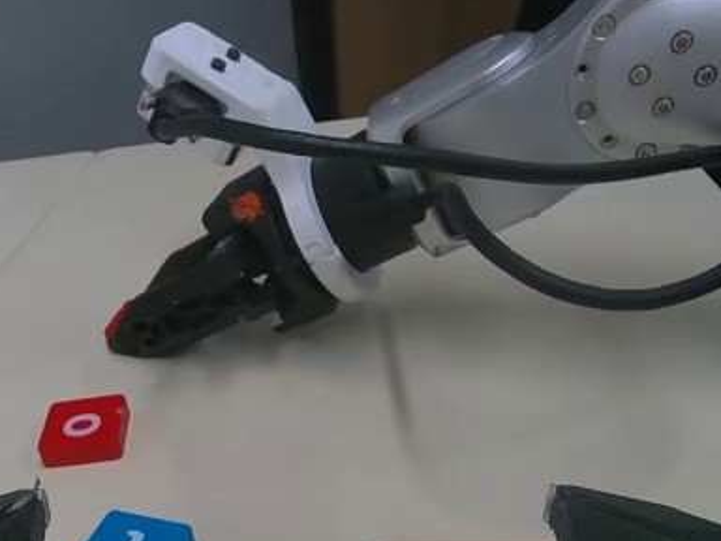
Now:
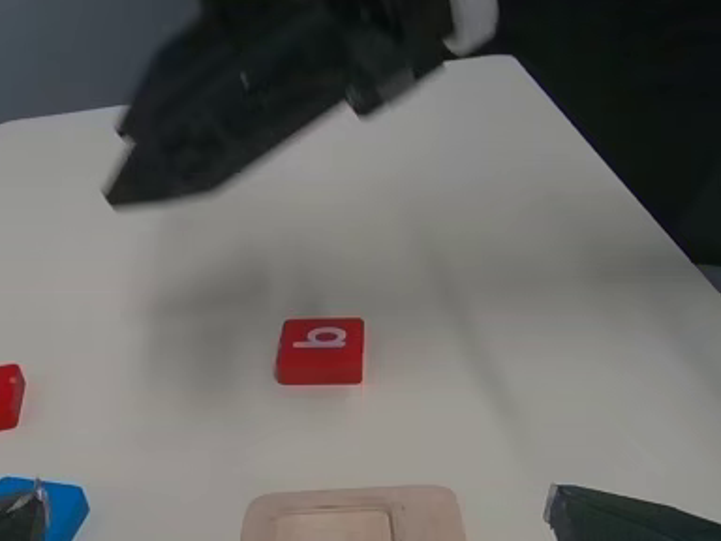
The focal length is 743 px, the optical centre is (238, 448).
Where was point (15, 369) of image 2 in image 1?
[122, 399]
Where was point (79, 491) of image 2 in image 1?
[188, 530]
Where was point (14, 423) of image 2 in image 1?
[119, 454]
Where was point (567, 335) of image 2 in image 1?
[699, 388]
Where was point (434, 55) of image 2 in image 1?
moved
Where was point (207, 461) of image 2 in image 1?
[317, 504]
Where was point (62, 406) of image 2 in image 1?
[168, 439]
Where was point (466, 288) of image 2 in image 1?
[585, 334]
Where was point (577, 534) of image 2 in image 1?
on the gripper
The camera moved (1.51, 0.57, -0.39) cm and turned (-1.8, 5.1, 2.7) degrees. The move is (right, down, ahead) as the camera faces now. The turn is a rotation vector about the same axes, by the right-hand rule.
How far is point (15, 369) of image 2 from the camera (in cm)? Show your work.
Match in image 1: (122, 399)
Lens distortion: small
Corrected for the turn = (122, 399) rotated by (1.8, -5.1, -2.7) degrees = (50, 382)
Disparity in x = 50 - 15 = 35 px
Pixels from centre = 50 - 238 = -188 px
Depth = (focal length · move right - pixels from centre · move ahead) / disparity = (743 · 1.51 - (-188) · (-0.39)) / 35 = (1121.93 - 73.32) / 35 = 1048.61 / 35 = 30.0 cm
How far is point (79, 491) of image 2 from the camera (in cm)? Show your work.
Match in image 1: (188, 530)
Lens distortion: small
Corrected for the turn = (188, 530) rotated by (1.8, -5.1, -2.7) degrees = (125, 511)
Disparity in x = 125 - 79 = 46 px
Pixels from centre = 125 - 238 = -113 px
Depth = (focal length · move right - pixels from centre · move ahead) / disparity = (743 · 1.51 - (-113) · (-0.39)) / 46 = (1121.93 - 44.07) / 46 = 1077.86 / 46 = 23.4 cm
